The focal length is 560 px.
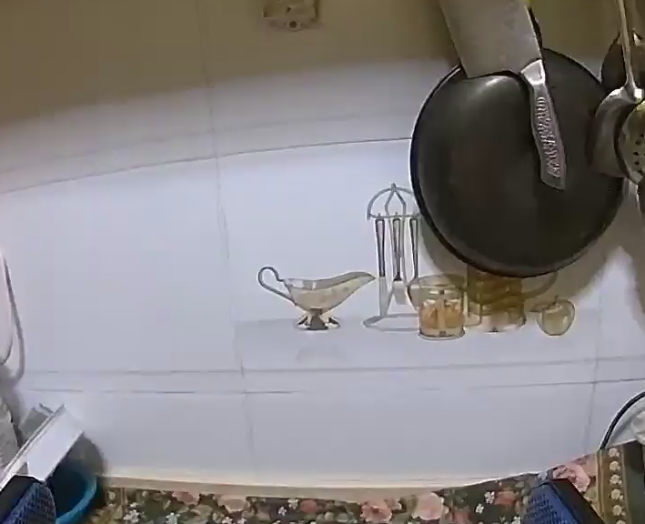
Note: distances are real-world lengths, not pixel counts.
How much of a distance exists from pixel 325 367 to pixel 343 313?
72 mm

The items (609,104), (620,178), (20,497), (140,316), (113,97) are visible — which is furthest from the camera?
(140,316)

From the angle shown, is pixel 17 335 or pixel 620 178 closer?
pixel 620 178

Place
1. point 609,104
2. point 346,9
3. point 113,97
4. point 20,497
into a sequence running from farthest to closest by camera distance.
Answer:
point 113,97, point 346,9, point 609,104, point 20,497

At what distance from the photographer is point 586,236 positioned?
54.6 centimetres

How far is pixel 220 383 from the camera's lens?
2.273 feet

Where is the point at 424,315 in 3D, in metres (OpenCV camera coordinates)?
(0.118, 0.060, 0.641)

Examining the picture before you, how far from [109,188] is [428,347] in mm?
434

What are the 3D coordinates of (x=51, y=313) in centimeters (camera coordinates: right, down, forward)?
(-37.1, 6.4, 70.6)

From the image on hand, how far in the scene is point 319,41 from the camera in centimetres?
59.4

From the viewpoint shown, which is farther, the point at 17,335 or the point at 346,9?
the point at 17,335

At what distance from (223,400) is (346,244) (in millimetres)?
257

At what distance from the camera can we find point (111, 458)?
2.432 feet

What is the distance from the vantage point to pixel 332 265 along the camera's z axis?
0.644 m

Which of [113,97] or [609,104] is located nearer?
[609,104]

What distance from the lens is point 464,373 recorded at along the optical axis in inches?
25.52

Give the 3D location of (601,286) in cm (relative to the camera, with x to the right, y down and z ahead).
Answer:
(33.0, 2.1, 60.5)

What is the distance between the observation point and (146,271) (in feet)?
2.215

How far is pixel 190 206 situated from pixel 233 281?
104 mm

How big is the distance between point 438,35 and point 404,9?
0.046 metres

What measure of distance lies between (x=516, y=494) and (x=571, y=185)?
14.25 inches

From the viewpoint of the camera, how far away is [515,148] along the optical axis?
51.3cm

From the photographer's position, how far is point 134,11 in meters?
0.610
